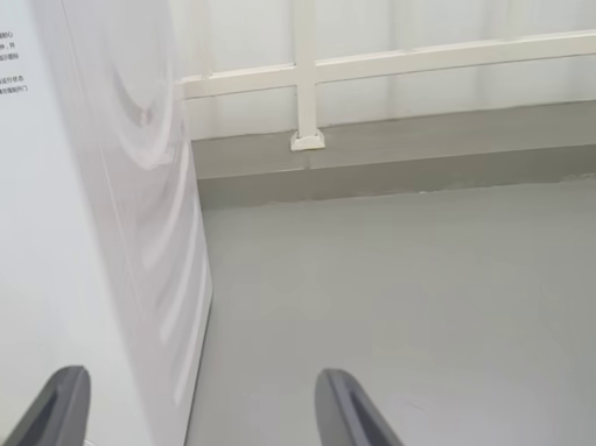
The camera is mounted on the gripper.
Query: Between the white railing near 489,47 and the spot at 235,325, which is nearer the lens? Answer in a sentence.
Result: For the spot at 235,325 versus the white railing near 489,47, closer to the camera is the spot at 235,325.
